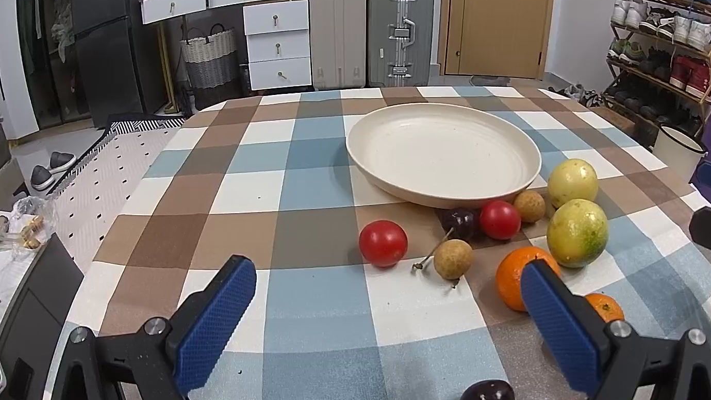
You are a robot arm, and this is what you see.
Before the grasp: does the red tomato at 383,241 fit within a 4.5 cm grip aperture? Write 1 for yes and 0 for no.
1

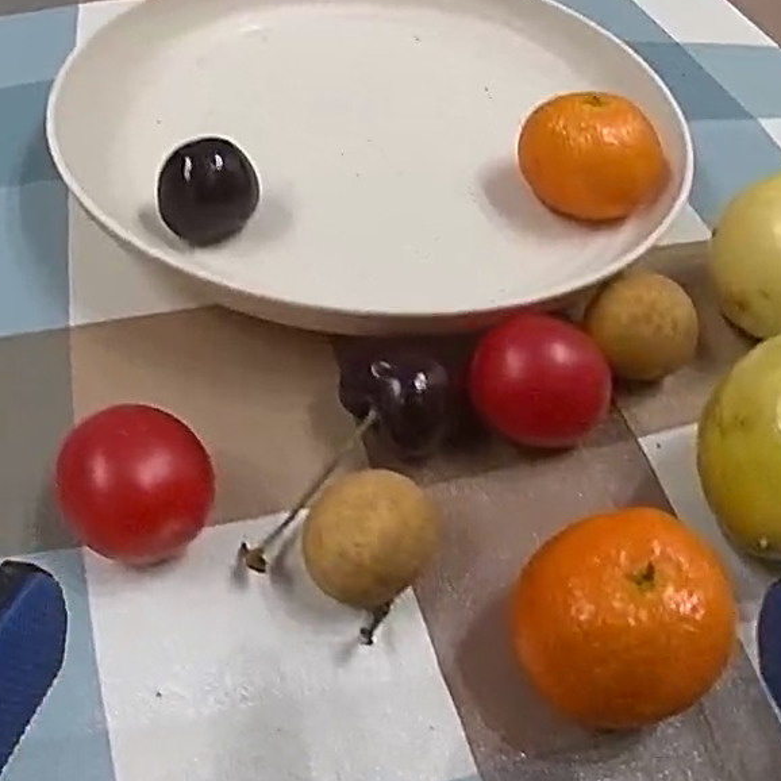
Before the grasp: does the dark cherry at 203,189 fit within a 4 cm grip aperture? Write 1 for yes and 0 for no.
1

